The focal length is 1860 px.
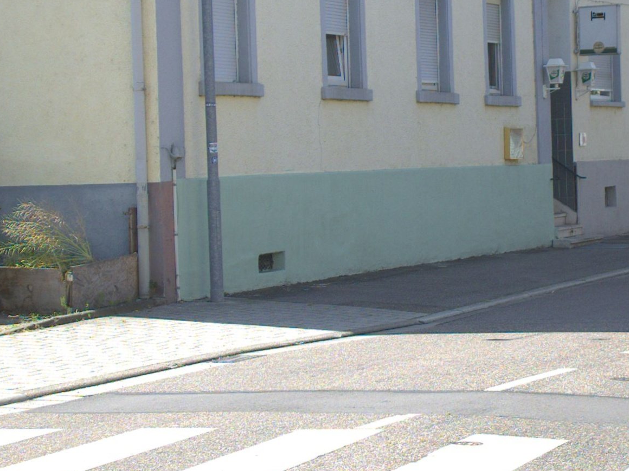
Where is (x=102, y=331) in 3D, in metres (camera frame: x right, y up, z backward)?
(-1.88, -0.84, -16.55)

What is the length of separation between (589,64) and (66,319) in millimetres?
14442

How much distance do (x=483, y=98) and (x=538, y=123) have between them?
2.10 meters

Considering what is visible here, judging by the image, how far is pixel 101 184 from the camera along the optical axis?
18950 mm

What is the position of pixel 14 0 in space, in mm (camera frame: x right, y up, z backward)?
(-3126, 2435, -19361)

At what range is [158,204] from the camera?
1849cm

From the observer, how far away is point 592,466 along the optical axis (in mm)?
8846

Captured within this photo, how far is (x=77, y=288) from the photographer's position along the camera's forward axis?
17.7m

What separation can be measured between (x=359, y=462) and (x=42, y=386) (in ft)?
15.1

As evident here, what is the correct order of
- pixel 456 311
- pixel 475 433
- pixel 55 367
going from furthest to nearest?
pixel 456 311 > pixel 55 367 > pixel 475 433

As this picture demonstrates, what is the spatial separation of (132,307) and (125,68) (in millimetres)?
2520

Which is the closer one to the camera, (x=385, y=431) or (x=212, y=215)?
(x=385, y=431)

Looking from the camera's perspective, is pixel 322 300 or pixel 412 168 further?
pixel 412 168

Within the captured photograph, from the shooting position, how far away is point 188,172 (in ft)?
61.2

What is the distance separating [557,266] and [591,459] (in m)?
15.0

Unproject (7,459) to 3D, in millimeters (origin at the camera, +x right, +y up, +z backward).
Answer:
(-1610, -1170, -9775)

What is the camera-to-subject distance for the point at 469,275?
22.4m

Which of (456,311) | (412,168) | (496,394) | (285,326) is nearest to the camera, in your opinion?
(496,394)

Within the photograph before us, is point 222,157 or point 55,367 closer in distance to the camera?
point 55,367

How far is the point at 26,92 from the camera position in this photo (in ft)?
63.5

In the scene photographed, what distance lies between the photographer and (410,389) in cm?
1203

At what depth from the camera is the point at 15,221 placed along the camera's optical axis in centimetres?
1788

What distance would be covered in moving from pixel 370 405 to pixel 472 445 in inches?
73.0
